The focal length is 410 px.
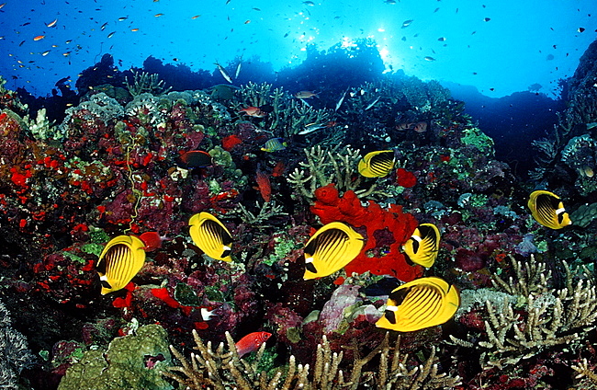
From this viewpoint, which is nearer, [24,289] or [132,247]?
[132,247]

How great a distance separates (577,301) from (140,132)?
16.4 feet

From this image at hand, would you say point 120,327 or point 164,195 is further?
point 164,195

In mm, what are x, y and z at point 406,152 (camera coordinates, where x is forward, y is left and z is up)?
(8187, -2262, 901)

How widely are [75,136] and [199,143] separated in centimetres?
144

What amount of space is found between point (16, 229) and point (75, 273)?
3.70ft

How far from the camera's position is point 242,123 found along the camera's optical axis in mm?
7239

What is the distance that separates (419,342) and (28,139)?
4.67 metres

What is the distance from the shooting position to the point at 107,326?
14.5 feet

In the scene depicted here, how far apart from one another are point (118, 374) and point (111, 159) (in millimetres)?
2713

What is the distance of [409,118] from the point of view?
389 inches

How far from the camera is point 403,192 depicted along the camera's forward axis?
6.27 metres

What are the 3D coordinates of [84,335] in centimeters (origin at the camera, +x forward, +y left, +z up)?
(441, 204, -134)

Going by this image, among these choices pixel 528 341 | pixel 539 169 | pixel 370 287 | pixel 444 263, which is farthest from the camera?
pixel 539 169

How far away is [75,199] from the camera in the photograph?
5.00m

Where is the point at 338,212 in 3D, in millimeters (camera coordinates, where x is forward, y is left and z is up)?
(4216, -432, -162)

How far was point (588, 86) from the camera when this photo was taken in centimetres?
1189

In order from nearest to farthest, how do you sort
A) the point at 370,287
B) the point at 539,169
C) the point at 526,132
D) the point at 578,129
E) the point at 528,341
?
the point at 528,341
the point at 370,287
the point at 539,169
the point at 578,129
the point at 526,132

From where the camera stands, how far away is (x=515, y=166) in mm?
9751

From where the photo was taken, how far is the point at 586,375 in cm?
238

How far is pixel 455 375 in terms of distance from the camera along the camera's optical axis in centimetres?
309

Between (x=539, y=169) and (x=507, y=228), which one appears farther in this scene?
(x=539, y=169)

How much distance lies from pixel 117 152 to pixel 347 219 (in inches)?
118
